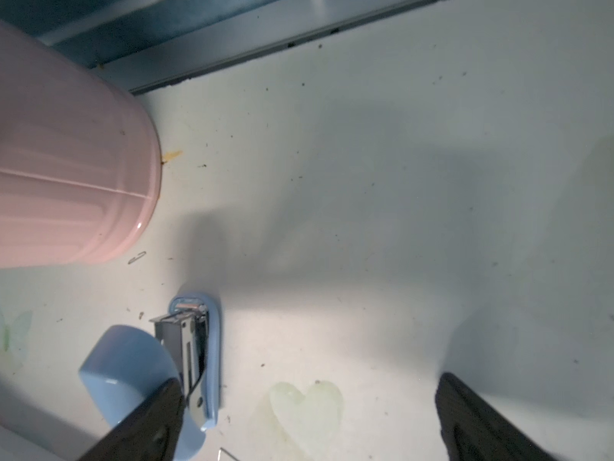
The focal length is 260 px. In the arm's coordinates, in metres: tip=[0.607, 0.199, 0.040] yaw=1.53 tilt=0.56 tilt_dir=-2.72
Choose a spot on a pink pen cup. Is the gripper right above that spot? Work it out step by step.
Pink pen cup: pixel (31, 159)
Where the gripper would land: (315, 365)
Error right in the image: about -0.076 m
Error up in the image: about 0.072 m
Image right, in the arm's axes = (cos(yaw), sin(yaw)) = (cos(1.53), sin(1.53)) = (0.041, 0.999)
Image up, in the arm's axes = (-sin(yaw), cos(yaw)) = (-0.999, 0.041)
Move = error right * image right + error up * image up = -0.076 * (0.041, 0.999) + 0.072 * (-0.999, 0.041) = (-0.075, -0.073) m
Goal = tip + move = (0.607, 0.199) + (-0.075, -0.073) = (0.532, 0.126) m
Distance to move = sqrt((-0.075)^2 + (-0.073)^2) = 0.105 m
Lined up (within 0.02 m)? 0.105 >= 0.02, so no
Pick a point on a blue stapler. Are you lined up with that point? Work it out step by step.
Blue stapler: pixel (155, 371)
Where the gripper would land: (315, 365)
Error right in the image: about -0.044 m
Error up in the image: about 0.009 m (measured in the arm's xy plane; from this camera angle, the point appears below the landing spot)
Image right, in the arm's axes = (cos(yaw), sin(yaw)) = (cos(1.53), sin(1.53)) = (0.041, 0.999)
Image up, in the arm's axes = (-sin(yaw), cos(yaw)) = (-0.999, 0.041)
Move = error right * image right + error up * image up = -0.044 * (0.041, 0.999) + 0.009 * (-0.999, 0.041) = (-0.011, -0.044) m
Goal = tip + move = (0.607, 0.199) + (-0.011, -0.044) = (0.596, 0.155) m
Distance to move = sqrt((-0.011)^2 + (-0.044)^2) = 0.045 m
Lined up (within 0.02 m)? 0.045 >= 0.02, so no
